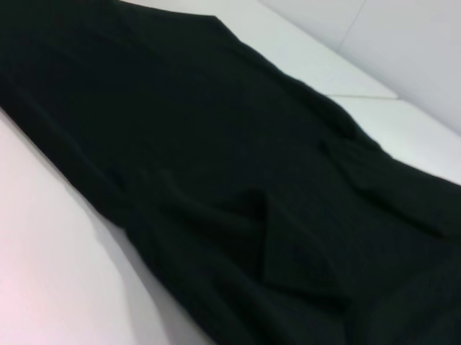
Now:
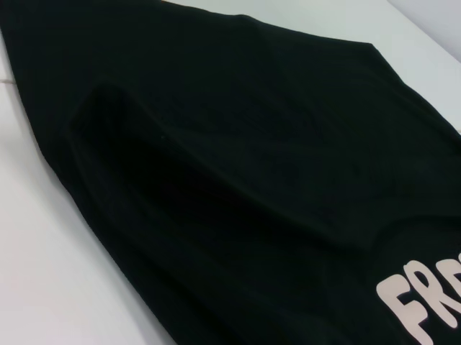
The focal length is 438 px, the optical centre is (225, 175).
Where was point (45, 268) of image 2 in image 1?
[23, 164]
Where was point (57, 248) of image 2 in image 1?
[29, 155]
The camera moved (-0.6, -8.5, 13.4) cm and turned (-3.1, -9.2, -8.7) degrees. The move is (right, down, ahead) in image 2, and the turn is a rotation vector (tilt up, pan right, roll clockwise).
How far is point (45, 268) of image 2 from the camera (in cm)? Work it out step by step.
Same point in image 1: (23, 164)
Lens distortion: small
With the camera's turn undone = (23, 164) rotated by (3.1, 9.2, 8.7) degrees = (108, 118)
Shift in y = 118 − 268 = -150 px
Pixels from centre = 118 − 175 = -57 px
Depth = (focal length × move down − pixels from centre × move ahead) ÷ shift = (438 × (-8.5) − (-57) × 13.4) ÷ (-150) = (-3723 − (-763.8)) ÷ (-150) = -2959.2 ÷ (-150) = 19.7 cm
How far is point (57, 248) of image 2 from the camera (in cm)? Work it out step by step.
Same point in image 1: (29, 155)
Lens distortion: small
With the camera's turn undone = (29, 155) rotated by (3.1, 9.2, 8.7) degrees = (114, 110)
Shift in y = 110 − 248 = -138 px
Pixels from centre = 110 − 175 = -65 px
Depth = (focal length × move down − pixels from centre × move ahead) ÷ shift = (438 × (-8.5) − (-65) × 13.4) ÷ (-138) = (-3723 − (-871)) ÷ (-138) = -2852 ÷ (-138) = 20.7 cm
